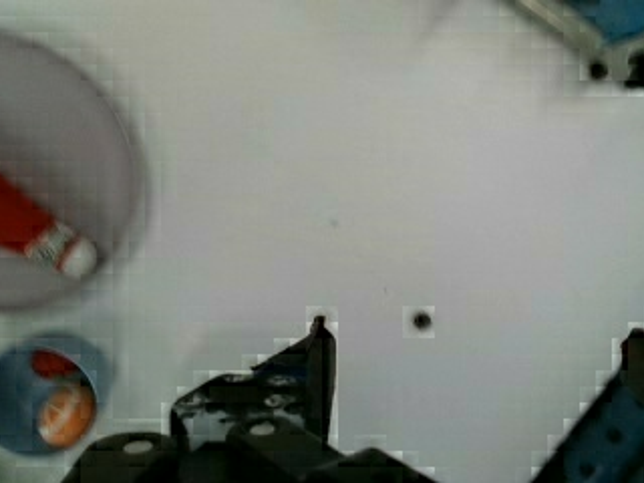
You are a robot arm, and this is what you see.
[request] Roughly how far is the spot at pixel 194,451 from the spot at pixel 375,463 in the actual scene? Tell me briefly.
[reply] Just about 3.3 cm.
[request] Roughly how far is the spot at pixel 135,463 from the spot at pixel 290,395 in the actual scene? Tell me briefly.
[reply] Just about 3.3 cm.
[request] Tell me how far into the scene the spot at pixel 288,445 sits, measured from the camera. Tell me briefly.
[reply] Maybe 9.7 cm.
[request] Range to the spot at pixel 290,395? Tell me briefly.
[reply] I'd estimate 11.7 cm.
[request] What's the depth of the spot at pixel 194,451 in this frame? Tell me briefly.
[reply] 10.3 cm or so.
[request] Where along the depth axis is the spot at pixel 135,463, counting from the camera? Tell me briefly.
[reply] 9.3 cm or so.
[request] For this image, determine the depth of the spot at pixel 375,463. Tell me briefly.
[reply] Maybe 8.5 cm.
